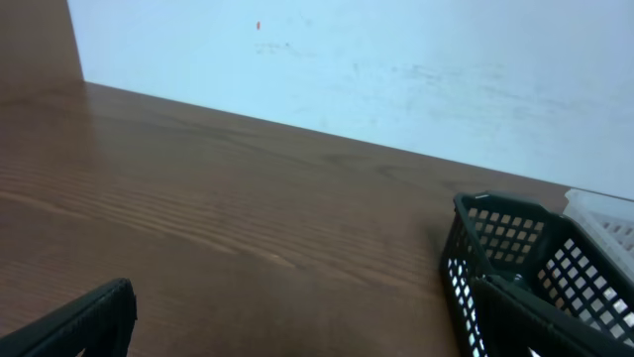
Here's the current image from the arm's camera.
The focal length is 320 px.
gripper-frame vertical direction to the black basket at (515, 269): down
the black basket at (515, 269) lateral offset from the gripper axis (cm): right by 22.0
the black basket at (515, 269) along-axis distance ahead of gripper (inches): 8.2
